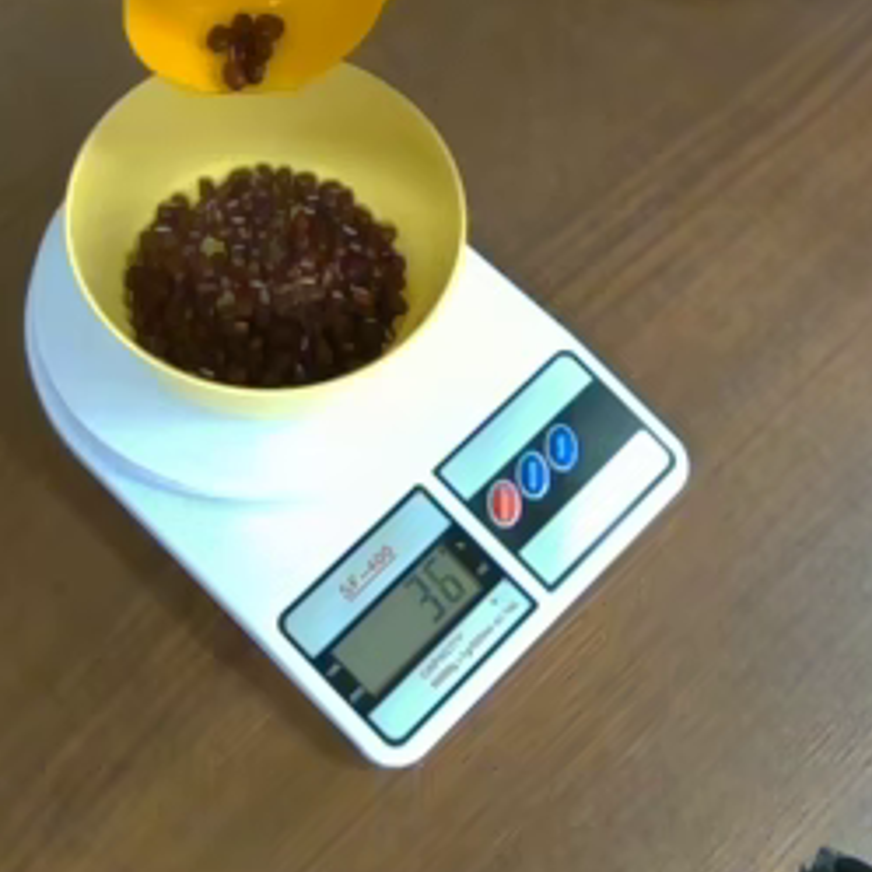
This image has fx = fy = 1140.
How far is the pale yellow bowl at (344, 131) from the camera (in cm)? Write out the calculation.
True size: about 12.0 cm
Edge pixels: (72, 255), (463, 232)
Size in pixels = sqrt((463 - 72)^2 + (255 - 232)^2) = 392 px
Depth = focal length * true size / size in pixels = 1140 * 12.0 / 392 = 34.9 cm
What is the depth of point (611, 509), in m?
0.383
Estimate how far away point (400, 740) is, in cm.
35.8
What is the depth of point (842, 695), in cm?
38.0
